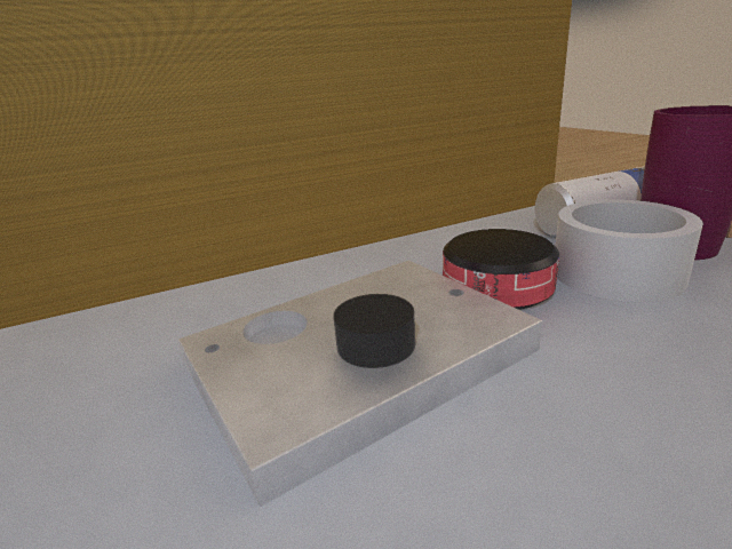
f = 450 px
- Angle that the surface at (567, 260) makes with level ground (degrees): 90°
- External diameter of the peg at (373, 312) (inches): 1.8 inches
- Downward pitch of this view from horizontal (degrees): 24°
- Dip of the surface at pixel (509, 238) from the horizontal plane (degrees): 0°
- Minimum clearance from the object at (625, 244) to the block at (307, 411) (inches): 3.4 inches
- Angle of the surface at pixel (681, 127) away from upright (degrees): 0°
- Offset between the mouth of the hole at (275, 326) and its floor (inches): 0.4 inches
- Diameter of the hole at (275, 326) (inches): 1.6 inches
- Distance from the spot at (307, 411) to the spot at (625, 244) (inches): 9.5 inches
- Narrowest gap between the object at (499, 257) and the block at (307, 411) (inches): 0.2 inches
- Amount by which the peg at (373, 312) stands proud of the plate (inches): 0.8 inches
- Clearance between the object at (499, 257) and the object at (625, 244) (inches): 0.3 inches
